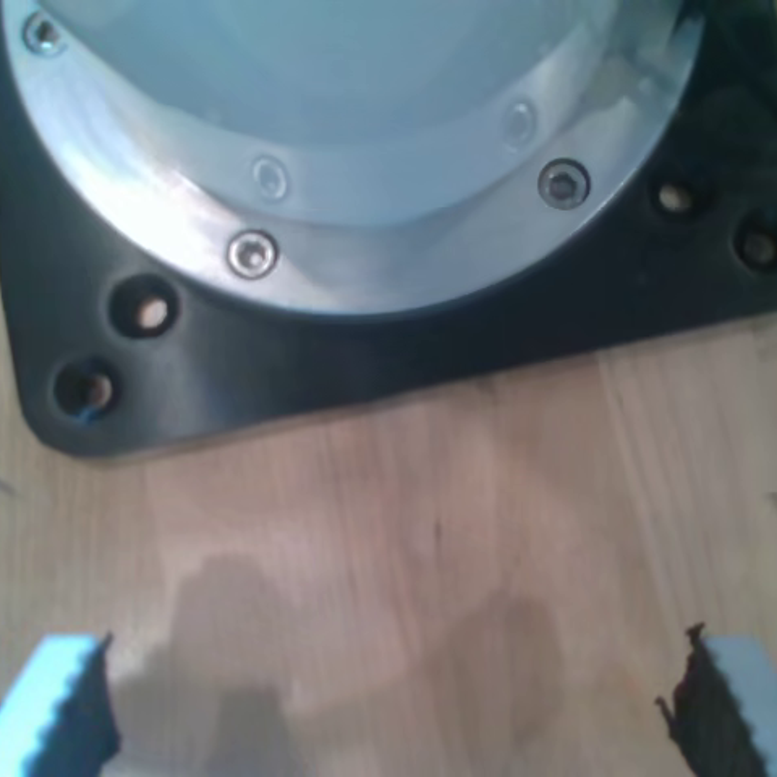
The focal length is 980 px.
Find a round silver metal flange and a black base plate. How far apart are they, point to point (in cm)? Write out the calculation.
Round silver metal flange: pixel (413, 217), depth ~ 13.6 cm
Black base plate: pixel (648, 271), depth ~ 16.8 cm
Gap across the image ~ 4.0 cm
Depth gap = 16.8 - 13.6 = 3.2 cm
Straight-line distance = sqrt(gap across the image**2 + depth gap**2) = sqrt(4.0**2 + 3.2**2) = 5.1 cm
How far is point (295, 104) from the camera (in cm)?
9.8
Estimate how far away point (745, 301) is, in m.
0.167
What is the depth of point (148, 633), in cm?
17.3
